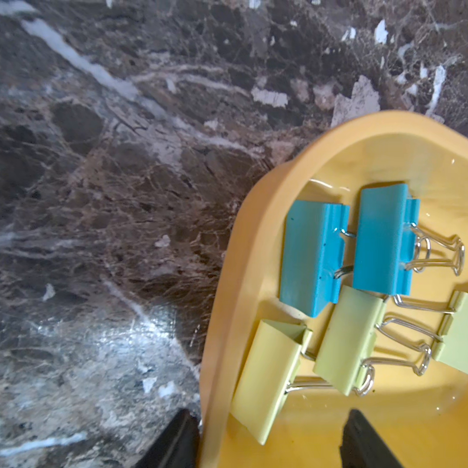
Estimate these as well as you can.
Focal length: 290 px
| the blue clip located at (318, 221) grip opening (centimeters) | 3 |
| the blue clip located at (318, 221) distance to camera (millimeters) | 136 |
